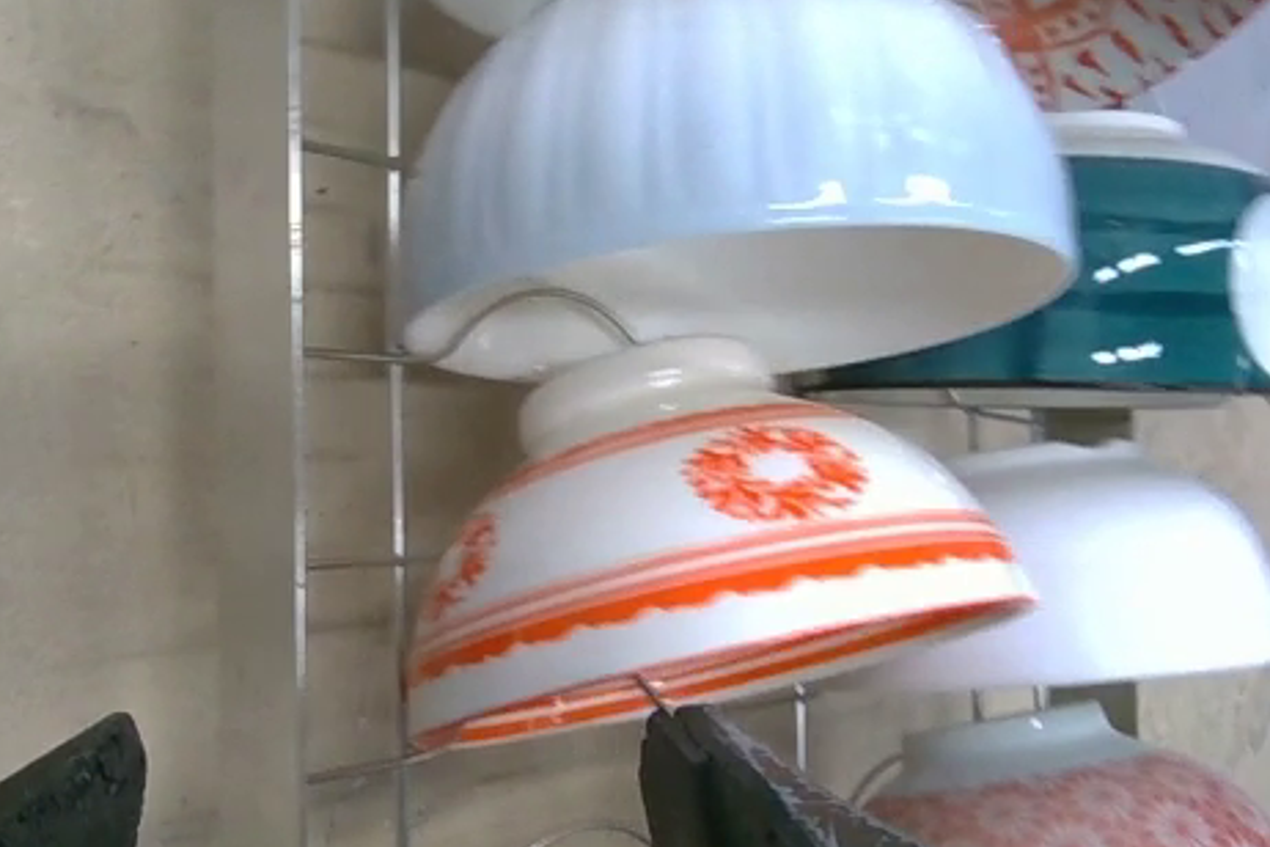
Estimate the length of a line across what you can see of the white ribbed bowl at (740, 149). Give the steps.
Real size ≈ 9.8 cm
Edges: (424, 148), (1048, 129)
Apparent size = √((1048 - 424)² + (148 - 129)²) = 624 px
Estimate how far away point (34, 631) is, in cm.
23.0
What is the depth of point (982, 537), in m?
0.186
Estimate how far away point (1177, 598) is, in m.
0.244
